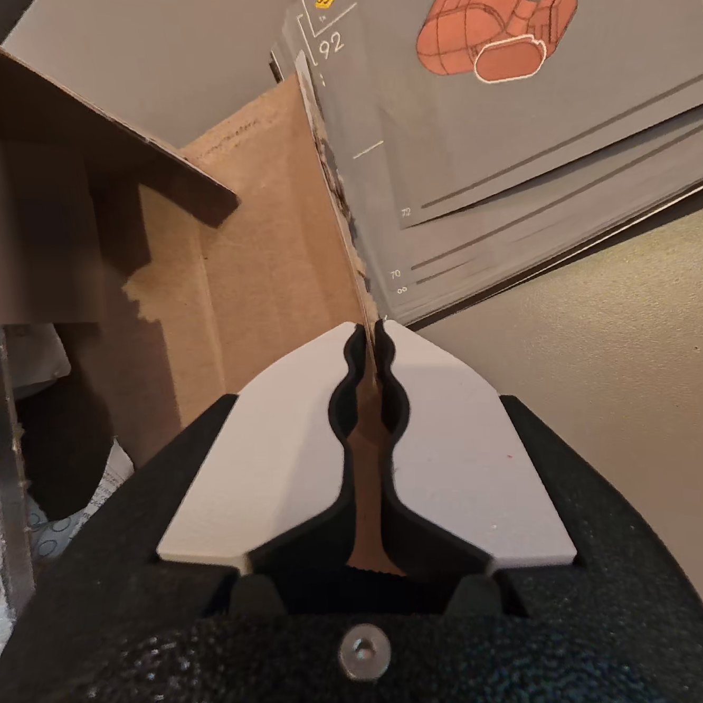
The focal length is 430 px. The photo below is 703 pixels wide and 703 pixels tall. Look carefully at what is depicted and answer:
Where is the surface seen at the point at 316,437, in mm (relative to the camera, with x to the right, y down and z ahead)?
(-7, 17, 84)

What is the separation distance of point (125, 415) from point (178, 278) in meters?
0.071

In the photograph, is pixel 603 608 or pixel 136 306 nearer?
pixel 603 608

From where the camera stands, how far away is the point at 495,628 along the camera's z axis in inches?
1.94

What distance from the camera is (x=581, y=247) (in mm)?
128

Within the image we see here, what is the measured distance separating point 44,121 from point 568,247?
7.06 inches

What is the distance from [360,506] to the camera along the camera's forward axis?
0.526 feet

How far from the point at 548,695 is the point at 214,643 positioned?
1.49 inches

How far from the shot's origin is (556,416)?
0.139 m

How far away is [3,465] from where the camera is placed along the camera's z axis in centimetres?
12.2

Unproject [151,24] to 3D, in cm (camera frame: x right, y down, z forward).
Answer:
(-9.0, -14.8, 20.2)

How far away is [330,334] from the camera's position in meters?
0.118

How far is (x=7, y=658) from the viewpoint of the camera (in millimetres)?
53

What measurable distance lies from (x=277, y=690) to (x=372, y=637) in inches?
0.46

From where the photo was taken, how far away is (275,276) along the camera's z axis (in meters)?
0.176

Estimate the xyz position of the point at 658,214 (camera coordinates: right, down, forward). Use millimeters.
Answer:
(95, -42, 128)

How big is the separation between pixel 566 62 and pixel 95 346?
221mm

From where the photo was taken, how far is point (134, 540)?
6.6cm

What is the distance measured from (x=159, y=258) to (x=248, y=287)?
0.049 metres
